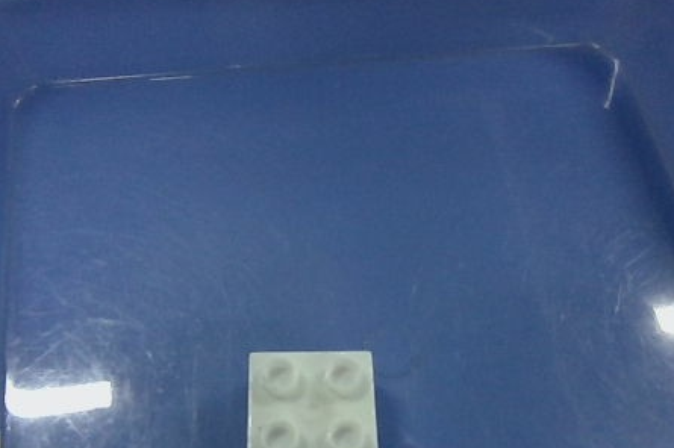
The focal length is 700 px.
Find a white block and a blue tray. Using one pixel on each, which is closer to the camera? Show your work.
White block: at (312, 432), depth ≈ 17.3 cm
Blue tray: at (521, 177), depth ≈ 23.6 cm
Comparison: 17.3 < 23.6
Answer: white block
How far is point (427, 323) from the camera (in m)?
0.210
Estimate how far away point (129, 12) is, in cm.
23.0
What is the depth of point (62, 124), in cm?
23.4
